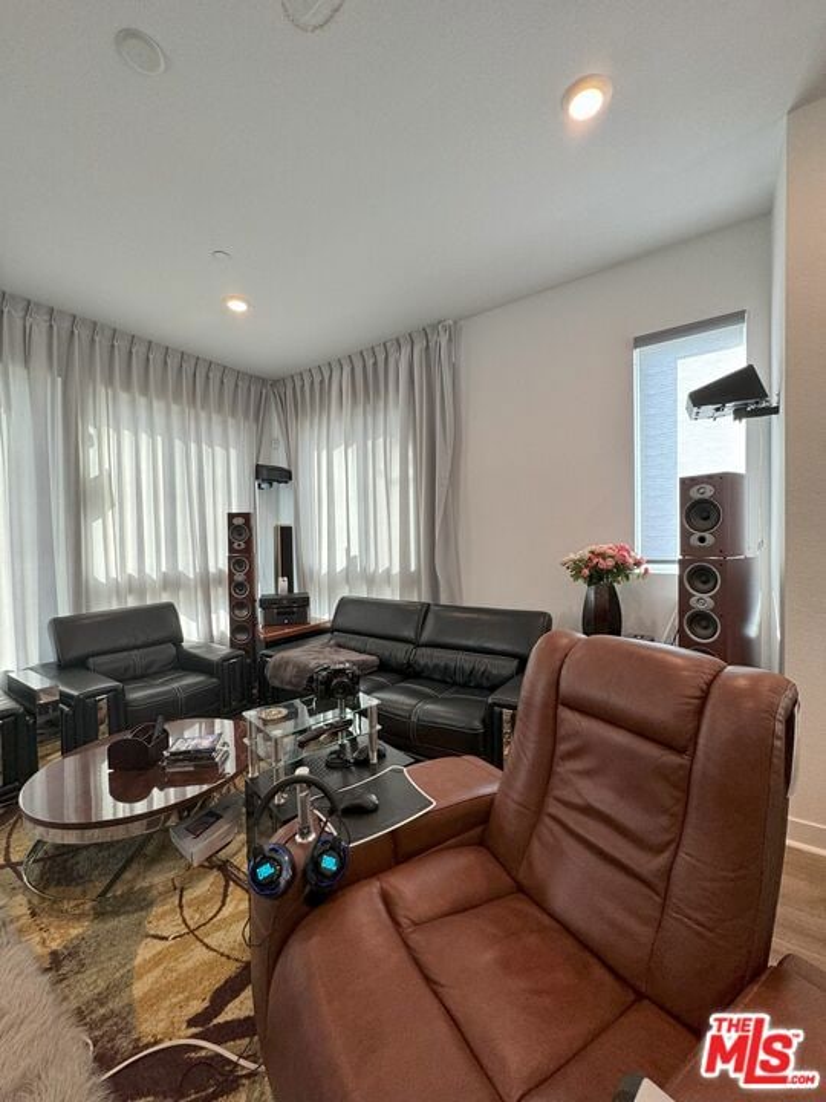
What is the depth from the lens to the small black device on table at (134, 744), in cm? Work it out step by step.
Edge pixels: (107, 762), (169, 738)
True size across the line of sight ≈ 27.0 cm
Size in the image = √((169 − 107)² + (762 − 738)²) = 66 px
Focal length ≈ 460 px
Depth = focal length × true size ÷ size in the image = 460 × 27.0 ÷ 66 = 188.2 cm
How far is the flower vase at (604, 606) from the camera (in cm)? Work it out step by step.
Edge pixels: (601, 582), (601, 635)
True size across the line of sight ≈ 29.0 cm
Size in the image = 635 − 582 = 53 px
Depth = focal length × true size ÷ size in the image = 460 × 29.0 ÷ 53 = 251.7 cm
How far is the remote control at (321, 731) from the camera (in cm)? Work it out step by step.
Edge pixels: (296, 742), (352, 725)
True size across the line of sight ≈ 25.1 cm
Size in the image = √((352 − 296)² + (742 − 725)²) = 59 px
Depth = focal length × true size ÷ size in the image = 460 × 25.1 ÷ 59 = 195.7 cm
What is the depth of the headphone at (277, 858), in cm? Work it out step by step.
Edge pixels: (311, 775), (311, 899)
True size across the line of sight ≈ 27.8 cm
Size in the image = 899 − 775 = 124 px
Depth = focal length × true size ÷ size in the image = 460 × 27.8 ÷ 124 = 103.1 cm
